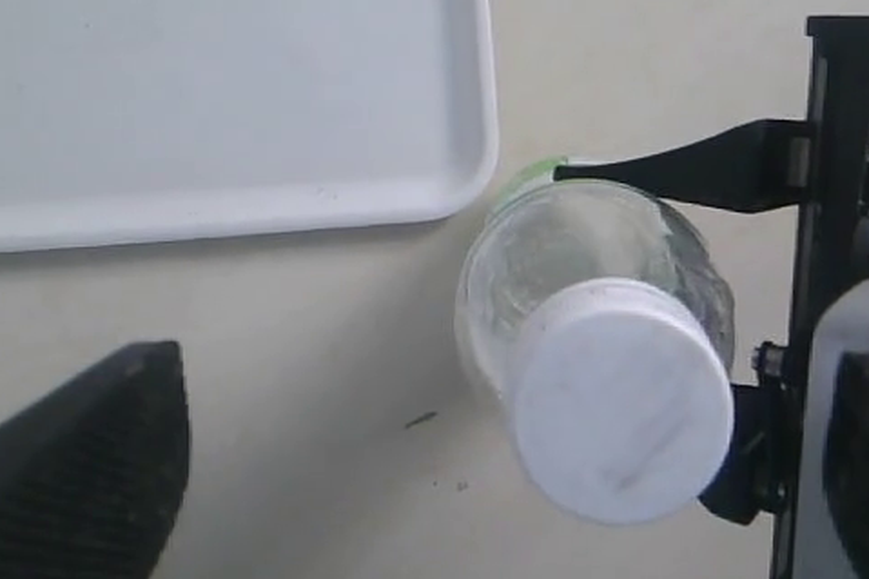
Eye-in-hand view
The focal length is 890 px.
To push the bottle at (595, 307) off the farther of the photo's left and right edges, which side of it do I poke, right or left?
A: right
B: left
Answer: A
If objects were handed over in order from the top of the image to the bottom, which of the bottle at (595, 307) or the cap at (619, 405) would be handed over last?
A: the cap
B: the bottle
Answer: A
